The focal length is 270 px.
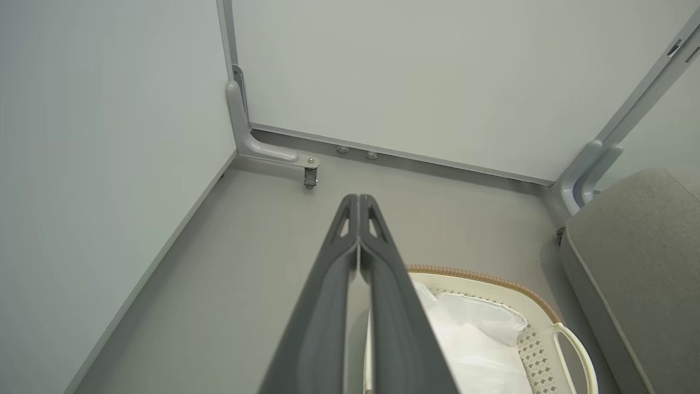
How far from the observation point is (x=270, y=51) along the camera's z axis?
2.223 ft

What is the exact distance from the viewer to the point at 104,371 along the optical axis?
0.42 m

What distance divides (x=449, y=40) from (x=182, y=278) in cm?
79.0

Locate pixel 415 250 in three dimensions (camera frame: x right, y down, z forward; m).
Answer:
(0.167, 0.106, 0.678)

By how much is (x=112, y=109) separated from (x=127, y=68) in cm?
6.0

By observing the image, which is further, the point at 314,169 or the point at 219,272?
the point at 314,169

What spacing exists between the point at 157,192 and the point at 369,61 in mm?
551

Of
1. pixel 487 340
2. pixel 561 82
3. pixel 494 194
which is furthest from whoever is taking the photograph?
pixel 494 194

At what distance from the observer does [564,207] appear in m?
0.80

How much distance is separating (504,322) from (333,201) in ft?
1.61

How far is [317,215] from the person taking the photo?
0.72 meters

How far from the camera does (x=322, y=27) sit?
62.2cm

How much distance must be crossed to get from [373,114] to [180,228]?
55.9cm

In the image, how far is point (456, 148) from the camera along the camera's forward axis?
796mm

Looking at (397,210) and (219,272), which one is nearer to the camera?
(219,272)

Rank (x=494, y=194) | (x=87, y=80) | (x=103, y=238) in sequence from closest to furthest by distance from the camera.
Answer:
(x=87, y=80), (x=103, y=238), (x=494, y=194)

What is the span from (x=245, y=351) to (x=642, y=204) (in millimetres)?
774

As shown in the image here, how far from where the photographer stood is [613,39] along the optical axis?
55.0 cm

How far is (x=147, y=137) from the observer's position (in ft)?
1.29

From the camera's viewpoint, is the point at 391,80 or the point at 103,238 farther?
the point at 391,80

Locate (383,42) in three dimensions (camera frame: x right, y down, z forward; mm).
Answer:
(80, -396, 629)

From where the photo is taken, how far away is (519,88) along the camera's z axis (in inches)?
25.82

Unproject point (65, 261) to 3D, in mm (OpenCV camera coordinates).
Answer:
(-326, 61, 288)
